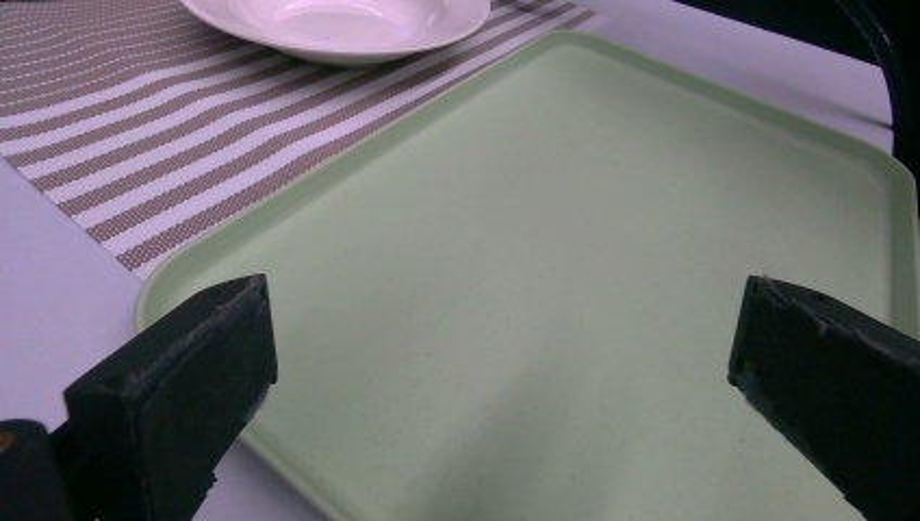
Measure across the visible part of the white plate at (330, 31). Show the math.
Real size ≈ 14.7 cm
Opposite edges: (224, 32), (474, 32)
Apparent size = 474 − 224 = 250 px
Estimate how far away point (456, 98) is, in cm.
29.6
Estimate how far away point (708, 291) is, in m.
0.223
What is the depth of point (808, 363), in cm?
7.2
